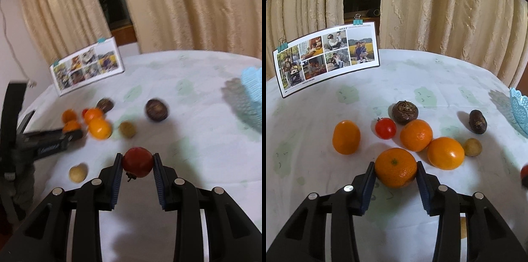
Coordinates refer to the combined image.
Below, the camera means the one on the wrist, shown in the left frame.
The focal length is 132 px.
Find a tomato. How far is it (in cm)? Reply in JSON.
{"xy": [137, 161], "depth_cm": 10.6}
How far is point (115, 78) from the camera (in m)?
0.425
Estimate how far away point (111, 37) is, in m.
0.397
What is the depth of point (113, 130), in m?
0.239
